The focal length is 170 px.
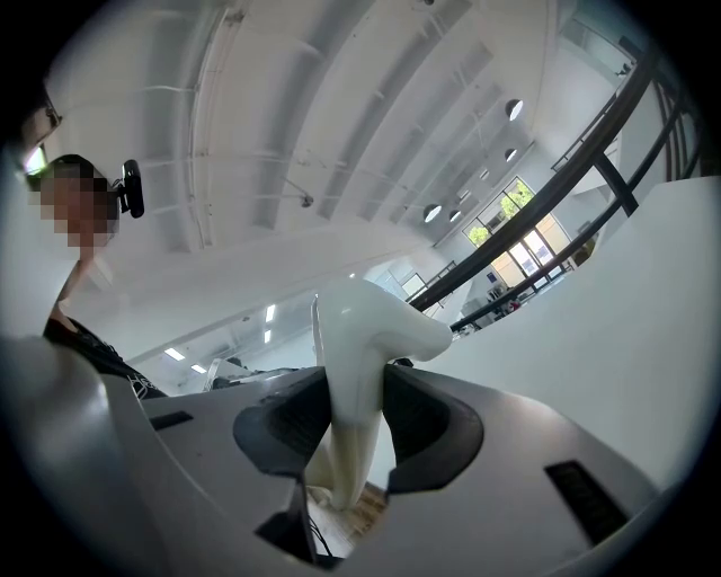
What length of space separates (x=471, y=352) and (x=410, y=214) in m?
7.000

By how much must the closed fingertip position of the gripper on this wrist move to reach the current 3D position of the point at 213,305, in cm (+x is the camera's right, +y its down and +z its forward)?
(-229.8, 25.6, 207.7)

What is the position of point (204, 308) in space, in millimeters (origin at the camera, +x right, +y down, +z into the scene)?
(-2406, 339, 2082)

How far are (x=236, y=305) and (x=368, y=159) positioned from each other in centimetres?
421.4

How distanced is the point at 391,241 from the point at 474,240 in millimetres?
4321

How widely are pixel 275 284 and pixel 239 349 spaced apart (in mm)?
5501

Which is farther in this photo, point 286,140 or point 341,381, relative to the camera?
point 286,140

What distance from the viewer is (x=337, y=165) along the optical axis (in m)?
3.288

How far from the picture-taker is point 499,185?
5.049 m

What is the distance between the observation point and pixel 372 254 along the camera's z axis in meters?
4.928

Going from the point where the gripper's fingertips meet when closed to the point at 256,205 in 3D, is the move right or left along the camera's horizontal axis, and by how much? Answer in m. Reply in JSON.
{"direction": "left", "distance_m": 1.965}

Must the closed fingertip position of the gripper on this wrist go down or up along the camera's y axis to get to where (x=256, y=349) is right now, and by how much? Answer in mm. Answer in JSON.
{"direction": "down", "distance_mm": 2681}

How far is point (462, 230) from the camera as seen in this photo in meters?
7.073

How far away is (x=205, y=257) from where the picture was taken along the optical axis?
7.719 ft

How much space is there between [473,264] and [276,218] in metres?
3.547

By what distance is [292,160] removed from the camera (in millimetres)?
2488

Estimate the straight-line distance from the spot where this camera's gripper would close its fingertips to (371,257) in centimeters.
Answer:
483.7

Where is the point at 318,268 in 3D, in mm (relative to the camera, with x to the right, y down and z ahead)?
(-924, -385, 3666)

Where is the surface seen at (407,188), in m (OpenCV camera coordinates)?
(1.519, -3.168, 4.998)

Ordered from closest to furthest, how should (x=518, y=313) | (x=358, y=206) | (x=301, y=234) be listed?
(x=518, y=313), (x=301, y=234), (x=358, y=206)

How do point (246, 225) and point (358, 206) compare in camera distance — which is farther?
point (358, 206)

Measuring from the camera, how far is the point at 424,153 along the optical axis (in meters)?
4.077

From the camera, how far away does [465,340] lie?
66.3 cm

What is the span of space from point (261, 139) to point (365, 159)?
2.417 meters

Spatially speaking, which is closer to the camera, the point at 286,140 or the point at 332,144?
the point at 286,140

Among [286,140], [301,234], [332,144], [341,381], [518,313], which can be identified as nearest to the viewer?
[341,381]

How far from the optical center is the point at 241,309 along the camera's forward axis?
243.5 centimetres
